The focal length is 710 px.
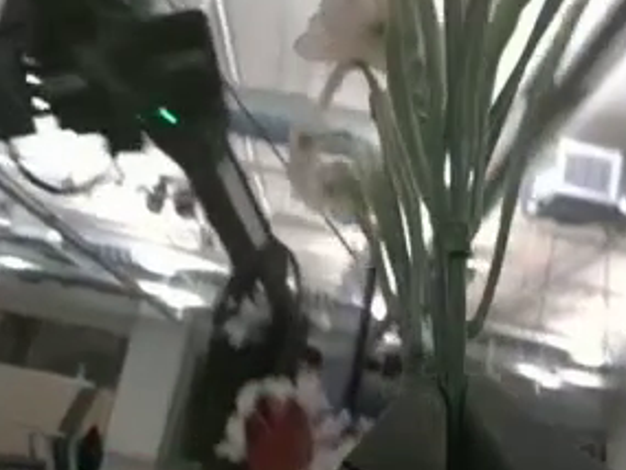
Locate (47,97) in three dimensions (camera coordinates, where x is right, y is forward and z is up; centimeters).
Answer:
(-17.1, 48.8, 8.9)

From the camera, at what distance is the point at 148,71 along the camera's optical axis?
0.49m

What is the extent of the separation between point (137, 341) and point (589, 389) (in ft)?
10.40

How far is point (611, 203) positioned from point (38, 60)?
410.7 cm

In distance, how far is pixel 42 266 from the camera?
5331 mm

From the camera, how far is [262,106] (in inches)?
166.00

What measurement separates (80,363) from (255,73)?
2473 mm

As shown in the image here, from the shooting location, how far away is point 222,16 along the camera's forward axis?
150.84 inches

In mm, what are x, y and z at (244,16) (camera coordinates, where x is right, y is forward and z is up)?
(-336, 3778, 1116)

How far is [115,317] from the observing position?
17.214 feet

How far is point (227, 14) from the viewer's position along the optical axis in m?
3.80

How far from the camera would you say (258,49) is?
3.96 m

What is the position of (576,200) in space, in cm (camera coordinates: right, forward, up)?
(159.9, 419.9, 20.6)

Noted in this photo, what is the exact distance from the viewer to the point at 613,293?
459.7 centimetres

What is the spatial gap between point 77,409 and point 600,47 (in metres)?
4.28

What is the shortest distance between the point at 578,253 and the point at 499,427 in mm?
4891

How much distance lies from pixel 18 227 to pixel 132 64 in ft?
17.22

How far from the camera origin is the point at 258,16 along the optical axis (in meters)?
3.75
